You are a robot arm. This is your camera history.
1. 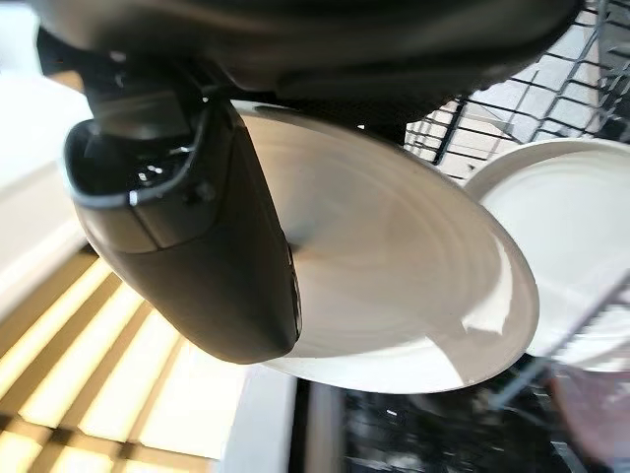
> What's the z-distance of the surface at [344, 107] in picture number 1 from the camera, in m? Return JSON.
{"result_m": 0.07}
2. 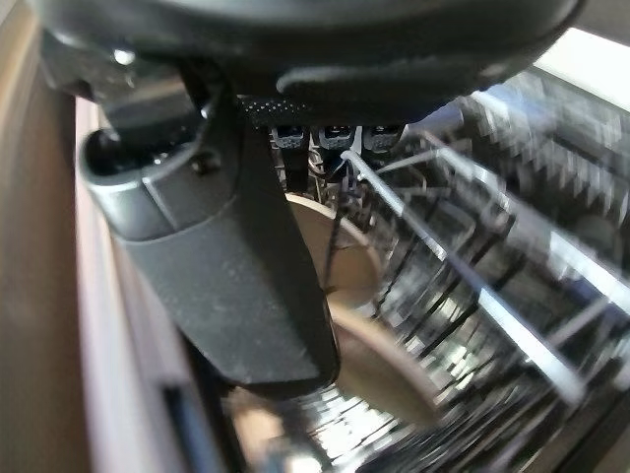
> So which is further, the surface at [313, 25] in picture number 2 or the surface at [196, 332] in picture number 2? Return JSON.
{"result": "surface at [196, 332] in picture number 2"}
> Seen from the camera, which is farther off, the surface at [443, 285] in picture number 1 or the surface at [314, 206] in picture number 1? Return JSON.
{"result": "surface at [443, 285] in picture number 1"}
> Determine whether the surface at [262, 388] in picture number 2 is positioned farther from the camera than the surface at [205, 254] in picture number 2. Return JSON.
{"result": true}
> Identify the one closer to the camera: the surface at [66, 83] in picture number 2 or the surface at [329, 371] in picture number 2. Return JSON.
{"result": "surface at [66, 83] in picture number 2"}
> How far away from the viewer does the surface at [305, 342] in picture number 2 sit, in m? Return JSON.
{"result_m": 0.08}
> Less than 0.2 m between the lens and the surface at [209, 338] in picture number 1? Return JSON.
{"result": true}
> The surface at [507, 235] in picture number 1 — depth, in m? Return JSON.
{"result_m": 0.10}
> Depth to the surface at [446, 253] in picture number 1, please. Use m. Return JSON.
{"result_m": 0.12}
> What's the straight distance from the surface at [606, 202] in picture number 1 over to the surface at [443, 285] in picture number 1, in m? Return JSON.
{"result_m": 0.20}
